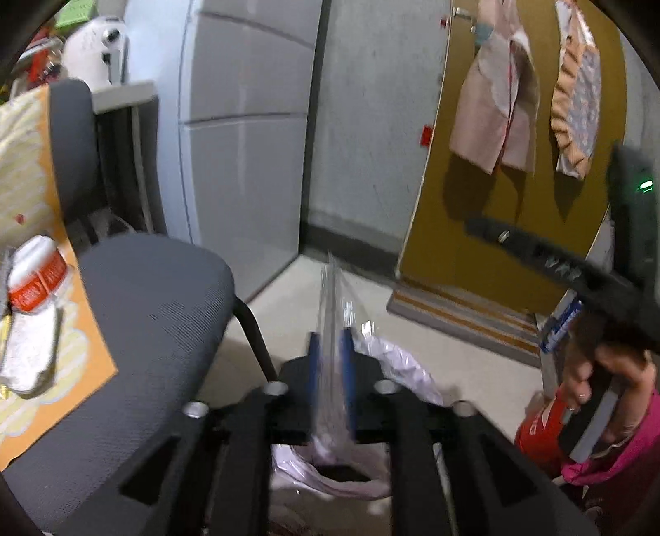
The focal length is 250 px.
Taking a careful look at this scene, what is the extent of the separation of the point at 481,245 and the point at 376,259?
0.440m

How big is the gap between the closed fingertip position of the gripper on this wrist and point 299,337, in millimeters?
673

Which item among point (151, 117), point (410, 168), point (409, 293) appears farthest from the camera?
point (409, 293)

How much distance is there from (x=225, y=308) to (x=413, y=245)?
0.764 metres

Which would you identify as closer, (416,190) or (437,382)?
(437,382)

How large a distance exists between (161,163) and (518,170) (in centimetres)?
101.1

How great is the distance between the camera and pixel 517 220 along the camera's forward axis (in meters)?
0.655

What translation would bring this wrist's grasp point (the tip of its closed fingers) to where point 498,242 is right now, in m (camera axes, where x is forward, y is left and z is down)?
(0.015, -0.116, -0.059)

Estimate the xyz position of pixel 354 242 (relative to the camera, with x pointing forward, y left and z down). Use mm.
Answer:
(1061, -106, -151)

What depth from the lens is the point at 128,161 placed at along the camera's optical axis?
0.448 m

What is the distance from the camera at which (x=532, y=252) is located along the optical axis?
4.06 inches

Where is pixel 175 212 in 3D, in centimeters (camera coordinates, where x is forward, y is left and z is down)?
(55.5, 39.6, -17.0)

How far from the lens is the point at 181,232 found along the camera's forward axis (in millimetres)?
582

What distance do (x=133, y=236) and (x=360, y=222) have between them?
2.735ft

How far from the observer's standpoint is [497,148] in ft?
1.634

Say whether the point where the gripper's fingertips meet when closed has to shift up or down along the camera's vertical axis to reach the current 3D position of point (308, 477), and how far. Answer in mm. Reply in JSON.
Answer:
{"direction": "down", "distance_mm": 216}

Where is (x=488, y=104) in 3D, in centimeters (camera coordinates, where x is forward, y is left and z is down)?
(43.3, -40.0, -43.9)

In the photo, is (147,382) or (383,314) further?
(383,314)

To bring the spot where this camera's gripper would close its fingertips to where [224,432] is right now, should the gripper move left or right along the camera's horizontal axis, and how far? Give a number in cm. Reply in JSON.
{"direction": "left", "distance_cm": 3.1}

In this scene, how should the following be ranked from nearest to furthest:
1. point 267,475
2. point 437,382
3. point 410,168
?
point 267,475 < point 437,382 < point 410,168

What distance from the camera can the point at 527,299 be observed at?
0.803 meters

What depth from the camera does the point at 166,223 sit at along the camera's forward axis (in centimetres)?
60.3

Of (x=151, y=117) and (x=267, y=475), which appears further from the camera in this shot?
(x=151, y=117)

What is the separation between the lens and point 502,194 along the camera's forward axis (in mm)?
636

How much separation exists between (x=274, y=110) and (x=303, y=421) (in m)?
0.754

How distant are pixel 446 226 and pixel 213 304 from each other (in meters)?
0.771

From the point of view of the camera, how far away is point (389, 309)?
914mm
